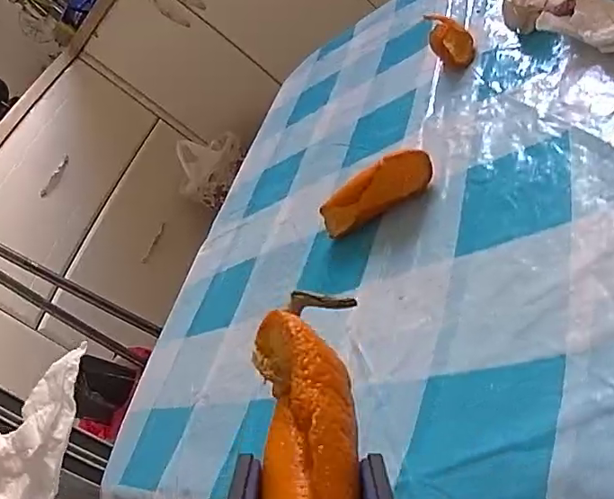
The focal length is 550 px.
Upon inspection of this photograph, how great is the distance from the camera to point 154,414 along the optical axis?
1.132 ft

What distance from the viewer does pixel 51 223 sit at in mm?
1326

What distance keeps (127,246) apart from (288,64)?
653 mm

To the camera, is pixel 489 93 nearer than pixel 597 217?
No

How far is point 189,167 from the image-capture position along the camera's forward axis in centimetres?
149.1

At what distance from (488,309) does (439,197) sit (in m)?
0.09

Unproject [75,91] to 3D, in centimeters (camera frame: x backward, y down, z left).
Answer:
(-149.5, -48.9, 67.8)

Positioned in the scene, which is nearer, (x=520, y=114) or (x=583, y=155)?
(x=583, y=155)

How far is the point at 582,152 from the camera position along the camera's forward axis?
20.7cm

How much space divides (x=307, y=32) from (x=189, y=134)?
558mm

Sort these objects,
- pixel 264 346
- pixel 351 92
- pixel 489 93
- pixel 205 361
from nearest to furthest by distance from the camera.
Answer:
pixel 264 346 < pixel 489 93 < pixel 205 361 < pixel 351 92

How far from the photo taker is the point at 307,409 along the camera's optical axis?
0.11 metres

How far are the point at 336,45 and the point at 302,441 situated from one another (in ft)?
1.71

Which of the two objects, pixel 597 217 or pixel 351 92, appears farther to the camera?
pixel 351 92

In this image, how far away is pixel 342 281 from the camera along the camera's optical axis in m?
0.28

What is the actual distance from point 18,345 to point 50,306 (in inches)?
16.29

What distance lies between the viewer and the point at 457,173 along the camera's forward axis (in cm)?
26.5

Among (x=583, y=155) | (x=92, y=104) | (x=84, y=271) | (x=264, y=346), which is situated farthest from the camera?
(x=92, y=104)

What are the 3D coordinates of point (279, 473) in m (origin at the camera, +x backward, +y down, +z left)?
(-0.104, 0.045, 0.006)

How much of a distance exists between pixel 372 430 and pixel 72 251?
1307mm

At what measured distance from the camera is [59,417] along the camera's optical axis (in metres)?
0.17

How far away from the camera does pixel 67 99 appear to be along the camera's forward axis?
1468 millimetres

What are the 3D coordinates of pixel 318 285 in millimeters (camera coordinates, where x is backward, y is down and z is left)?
(-296, 19, -6)
